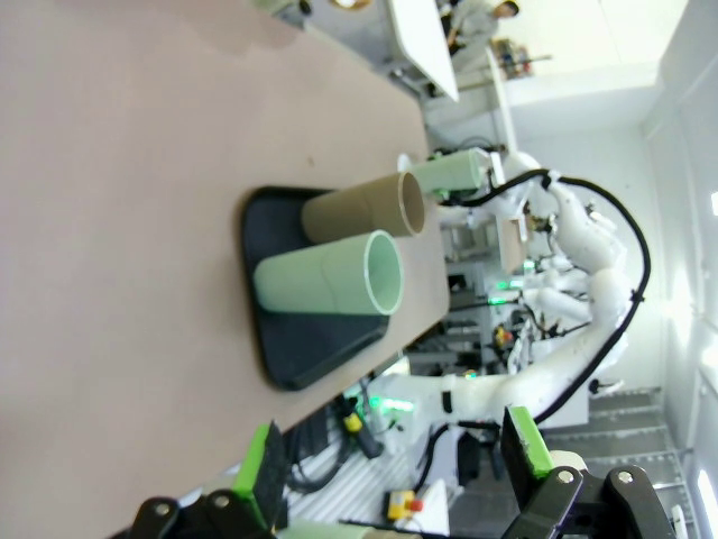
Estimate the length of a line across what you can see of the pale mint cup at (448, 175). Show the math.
Actual size ≈ 7.2 cm
Opposite edges: (445, 156), (451, 189)
Apparent size = √((451 - 445)² + (189 - 156)²) = 34 px
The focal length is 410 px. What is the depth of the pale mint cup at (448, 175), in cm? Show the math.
Distance = focal length · actual size / apparent size = 410 · 7.2 / 34 = 86.8 cm
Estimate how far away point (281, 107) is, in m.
0.547
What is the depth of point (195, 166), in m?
0.410
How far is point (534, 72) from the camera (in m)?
3.339
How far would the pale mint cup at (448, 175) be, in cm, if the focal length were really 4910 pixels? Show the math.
Distance = focal length · actual size / apparent size = 4910 · 7.2 / 34 = 1039.8 cm
